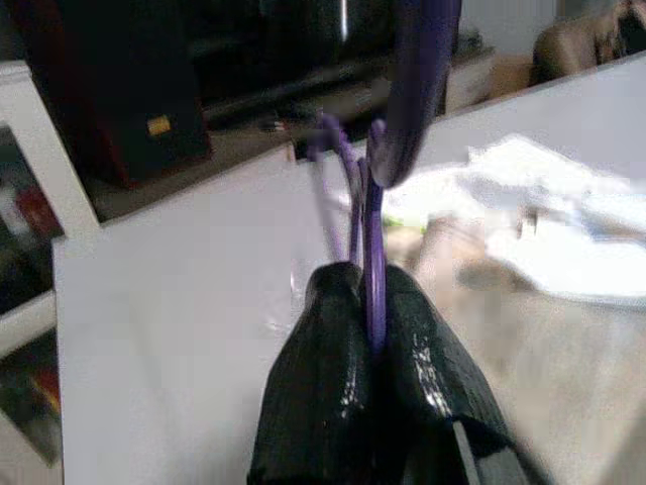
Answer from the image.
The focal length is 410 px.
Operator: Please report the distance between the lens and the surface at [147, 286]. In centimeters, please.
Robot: 35.5 centimeters
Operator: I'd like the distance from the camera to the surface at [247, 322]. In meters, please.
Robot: 0.297 meters
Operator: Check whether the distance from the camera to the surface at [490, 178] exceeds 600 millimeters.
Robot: no
